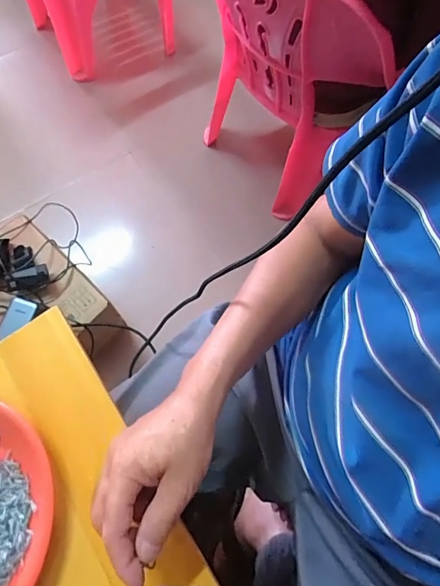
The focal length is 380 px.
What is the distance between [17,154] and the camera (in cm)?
109.5

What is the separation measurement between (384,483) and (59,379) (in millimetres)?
303

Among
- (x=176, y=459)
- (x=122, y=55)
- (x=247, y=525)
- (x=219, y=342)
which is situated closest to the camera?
(x=176, y=459)

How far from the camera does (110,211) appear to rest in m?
1.103

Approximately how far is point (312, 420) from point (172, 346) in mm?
217

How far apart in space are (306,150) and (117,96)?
28.45 inches

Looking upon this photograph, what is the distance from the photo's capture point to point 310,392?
0.413 m

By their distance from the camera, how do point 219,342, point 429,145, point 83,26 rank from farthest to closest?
point 83,26
point 219,342
point 429,145

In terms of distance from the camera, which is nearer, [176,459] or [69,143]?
[176,459]

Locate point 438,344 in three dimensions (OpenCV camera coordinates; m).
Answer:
(0.129, 0.026, 0.257)

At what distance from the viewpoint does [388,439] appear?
32.9 centimetres

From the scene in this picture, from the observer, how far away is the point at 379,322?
29.9 centimetres

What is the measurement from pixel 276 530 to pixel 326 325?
0.461 m

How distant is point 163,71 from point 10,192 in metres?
0.633

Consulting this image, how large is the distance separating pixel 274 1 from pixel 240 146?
64.4cm

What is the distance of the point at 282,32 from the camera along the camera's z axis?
52.4cm

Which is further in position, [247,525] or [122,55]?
[122,55]

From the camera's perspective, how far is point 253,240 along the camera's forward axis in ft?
3.966

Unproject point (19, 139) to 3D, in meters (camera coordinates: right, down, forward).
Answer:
(-0.646, -0.494, 1.102)

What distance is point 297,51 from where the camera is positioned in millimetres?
544

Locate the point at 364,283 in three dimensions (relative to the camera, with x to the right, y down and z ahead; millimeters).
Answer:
(109, -12, 310)

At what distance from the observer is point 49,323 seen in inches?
16.92

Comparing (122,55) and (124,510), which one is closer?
(124,510)
